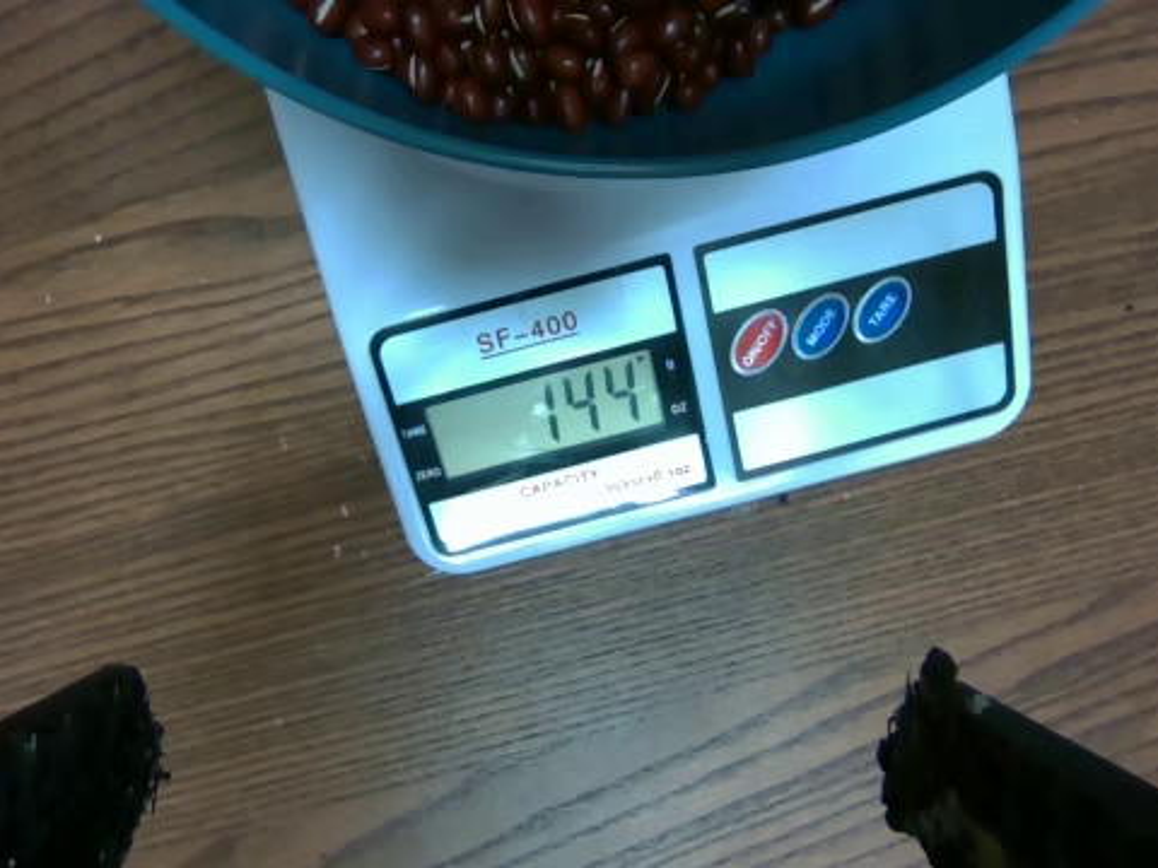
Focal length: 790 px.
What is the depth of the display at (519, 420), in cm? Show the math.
True size ≈ 5.2 cm
Opposite edges: (436, 443), (655, 385)
Size in the image = sqrt((655 - 436)^2 + (443 - 385)^2) = 227 px
Depth = focal length * true size / size in the image = 790 * 5.2 / 227 = 18.1 cm
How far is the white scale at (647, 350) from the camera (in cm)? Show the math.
True size ≈ 15.5 cm
Opposite edges: (341, 334), (1026, 318)
Size in the image = sqrt((1026 - 341)^2 + (334 - 318)^2) = 685 px
Depth = focal length * true size / size in the image = 790 * 15.5 / 685 = 17.9 cm
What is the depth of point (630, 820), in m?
0.22
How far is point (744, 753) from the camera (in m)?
0.22
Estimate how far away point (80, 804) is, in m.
0.08
